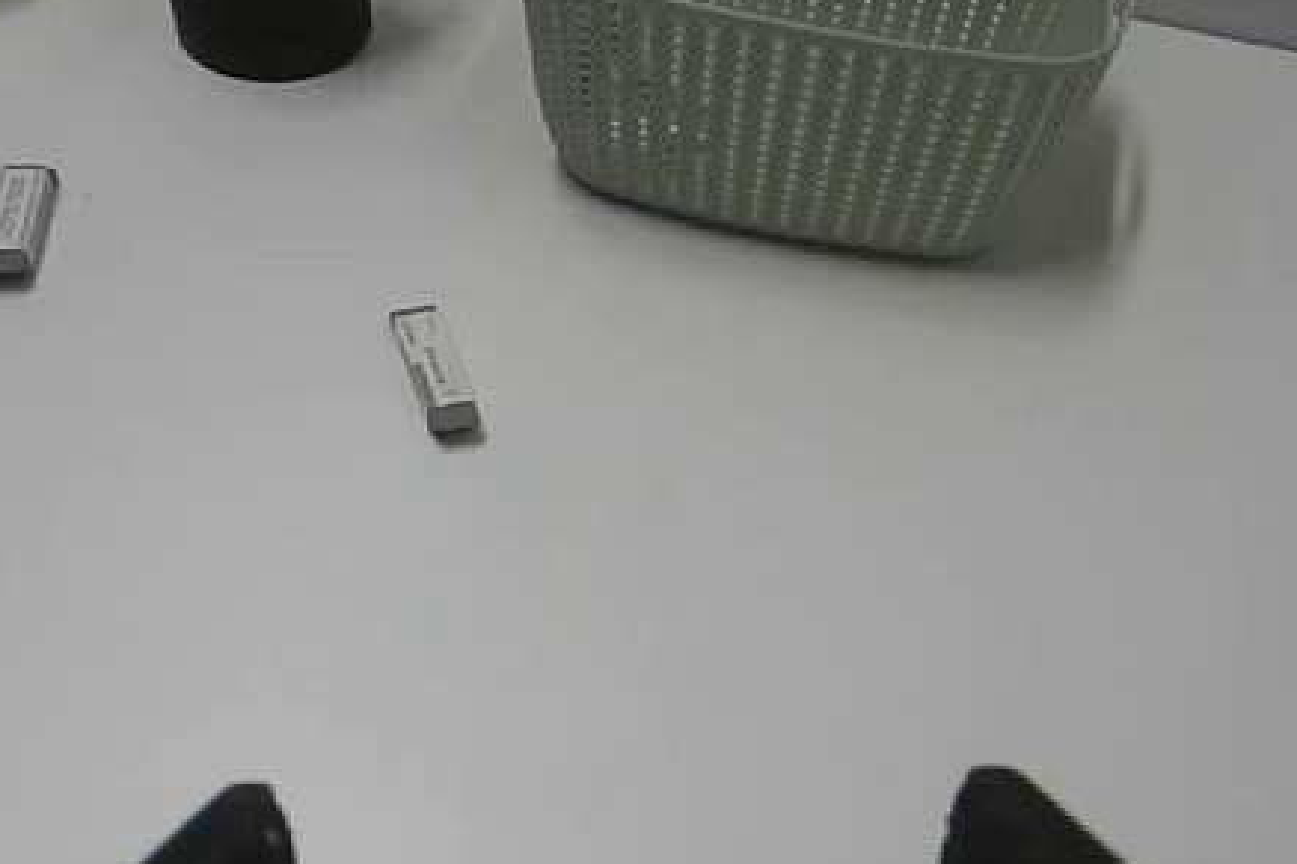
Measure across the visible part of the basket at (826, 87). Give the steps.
Actual span: about 18.5 cm
Opposite edges: (541, 95), (1090, 95)
Apparent span = 1090 - 541 = 549 px
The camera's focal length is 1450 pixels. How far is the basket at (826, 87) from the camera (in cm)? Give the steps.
Distance = focal length * actual span / apparent span = 1450 * 18.5 / 549 = 48.9 cm
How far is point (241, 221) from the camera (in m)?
0.52
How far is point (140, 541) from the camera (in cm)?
42.7
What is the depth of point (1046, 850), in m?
0.10
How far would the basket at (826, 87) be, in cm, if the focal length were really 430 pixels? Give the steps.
Distance = focal length * actual span / apparent span = 430 * 18.5 / 549 = 14.5 cm
